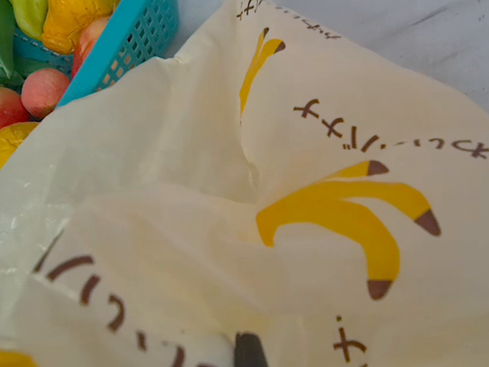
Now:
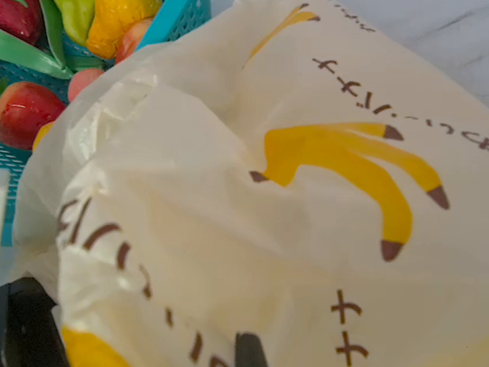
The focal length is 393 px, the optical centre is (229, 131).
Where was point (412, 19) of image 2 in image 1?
[387, 14]
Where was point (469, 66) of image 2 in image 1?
[444, 63]
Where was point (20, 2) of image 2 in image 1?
out of view
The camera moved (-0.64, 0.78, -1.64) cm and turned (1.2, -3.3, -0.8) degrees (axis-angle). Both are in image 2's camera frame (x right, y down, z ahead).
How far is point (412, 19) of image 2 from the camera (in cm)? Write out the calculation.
In image 1: (387, 14)
Lens distortion: small, but non-square pixels can throw off triangulation
Depth ≈ 32.2 cm
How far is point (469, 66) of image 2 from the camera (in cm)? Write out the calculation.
In image 1: (444, 63)
Lens distortion: small
With the camera's turn undone = (444, 63) rotated by (-1.2, 3.3, 0.8) degrees = (475, 73)
Disparity in y = 73 − 66 = 7 px, too small to triangulate
Depth ≈ 29.7 cm
